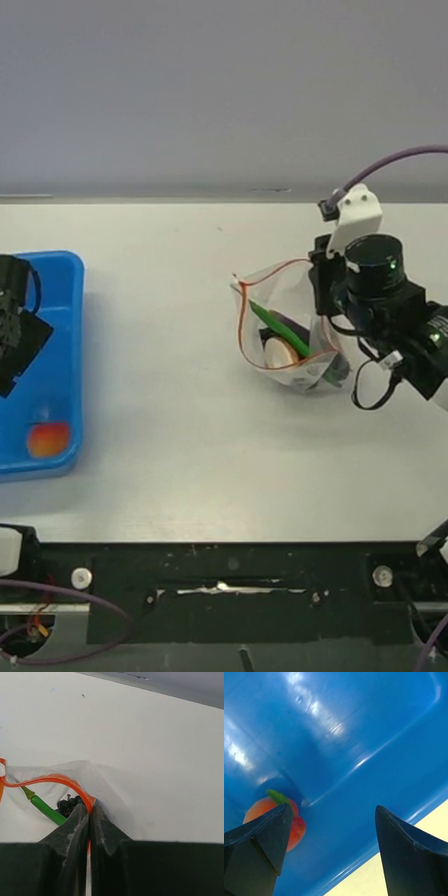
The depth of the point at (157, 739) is 506 mm.
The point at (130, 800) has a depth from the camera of 451 mm.
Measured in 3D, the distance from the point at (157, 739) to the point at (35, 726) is 303 mm.
